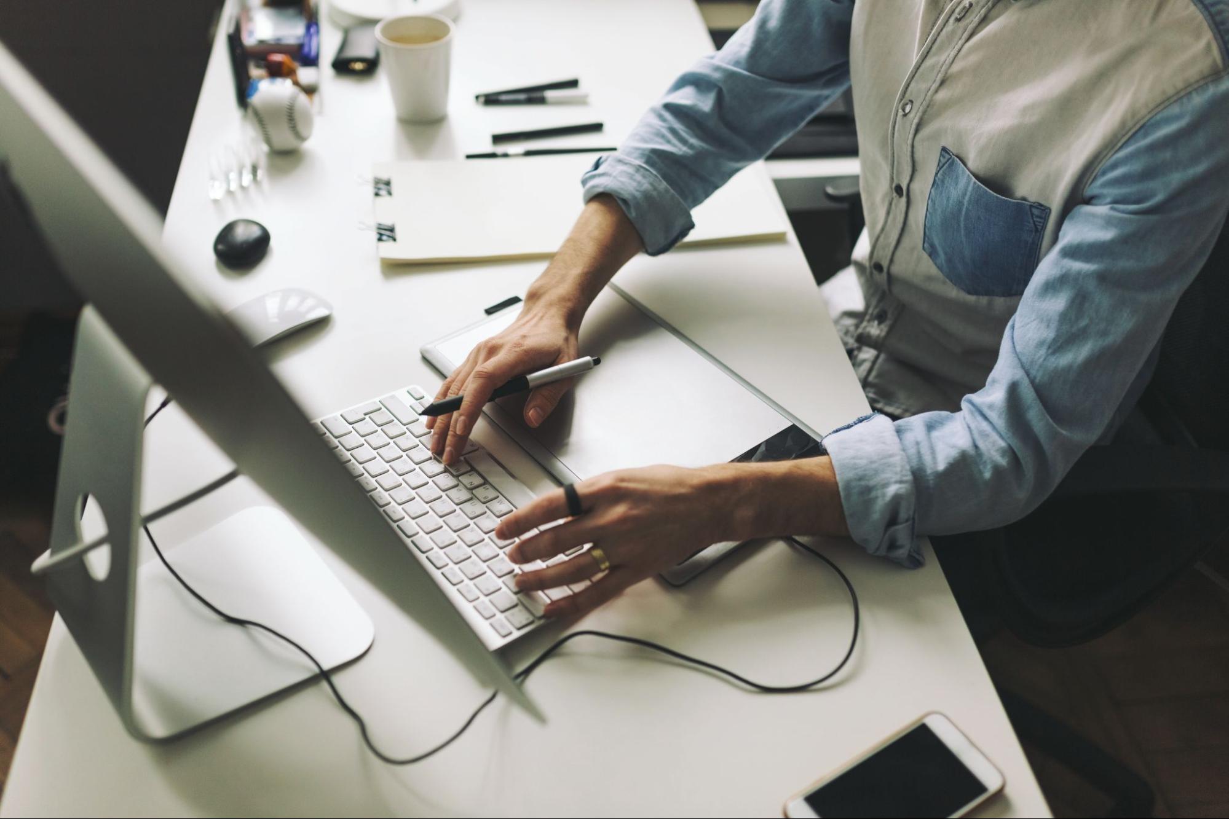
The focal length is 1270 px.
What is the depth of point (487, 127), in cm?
138.9
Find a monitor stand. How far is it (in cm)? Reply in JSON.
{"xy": [146, 602], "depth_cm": 88.2}
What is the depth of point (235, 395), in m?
0.65
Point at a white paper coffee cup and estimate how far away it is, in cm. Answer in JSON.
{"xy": [417, 64], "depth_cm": 131.9}
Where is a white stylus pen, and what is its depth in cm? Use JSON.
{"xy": [521, 383], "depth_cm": 100.6}
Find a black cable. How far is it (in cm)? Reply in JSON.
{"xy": [536, 662], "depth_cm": 85.6}
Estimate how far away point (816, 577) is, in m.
0.92
